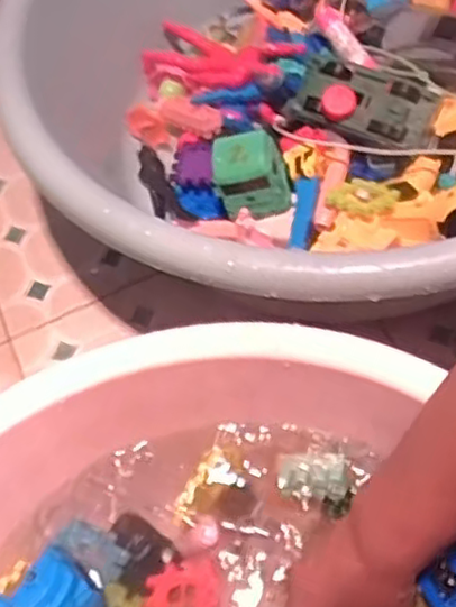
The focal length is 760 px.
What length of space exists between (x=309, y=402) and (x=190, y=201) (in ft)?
1.017

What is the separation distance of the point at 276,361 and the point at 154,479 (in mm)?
147

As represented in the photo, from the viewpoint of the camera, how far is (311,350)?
48.1 cm

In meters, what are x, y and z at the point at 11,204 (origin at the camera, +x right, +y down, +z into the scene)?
(-0.220, -0.103, 0.799)

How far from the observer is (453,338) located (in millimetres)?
651

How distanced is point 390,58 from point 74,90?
40.0 centimetres

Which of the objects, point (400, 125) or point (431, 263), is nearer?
point (431, 263)

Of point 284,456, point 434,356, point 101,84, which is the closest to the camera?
point 284,456

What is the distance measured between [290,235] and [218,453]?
0.233 m

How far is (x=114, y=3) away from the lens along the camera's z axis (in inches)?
37.94

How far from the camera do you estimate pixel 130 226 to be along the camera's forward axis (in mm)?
518

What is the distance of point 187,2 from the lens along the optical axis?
1.012 metres

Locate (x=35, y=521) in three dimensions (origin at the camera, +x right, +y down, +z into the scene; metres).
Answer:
(-0.131, 0.149, 0.545)

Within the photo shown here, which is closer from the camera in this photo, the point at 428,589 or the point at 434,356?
the point at 428,589

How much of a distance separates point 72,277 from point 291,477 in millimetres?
320

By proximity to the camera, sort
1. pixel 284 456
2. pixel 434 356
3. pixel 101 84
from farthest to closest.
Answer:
pixel 101 84 → pixel 434 356 → pixel 284 456

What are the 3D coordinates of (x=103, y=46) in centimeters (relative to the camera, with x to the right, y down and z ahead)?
(-15.1, -31.6, 93.0)

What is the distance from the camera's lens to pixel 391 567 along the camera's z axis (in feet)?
1.386

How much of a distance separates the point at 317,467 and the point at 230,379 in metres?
0.088

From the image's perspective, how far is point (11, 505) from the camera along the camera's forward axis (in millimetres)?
523

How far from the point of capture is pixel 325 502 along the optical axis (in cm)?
52.4

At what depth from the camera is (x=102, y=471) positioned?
0.557 m

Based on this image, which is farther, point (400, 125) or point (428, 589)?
point (400, 125)
